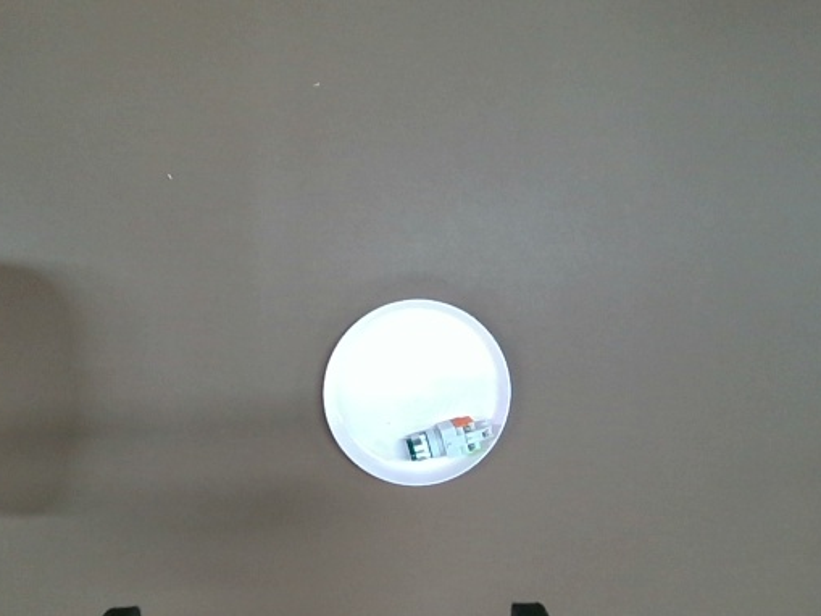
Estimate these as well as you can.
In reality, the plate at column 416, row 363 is 186 mm wide.
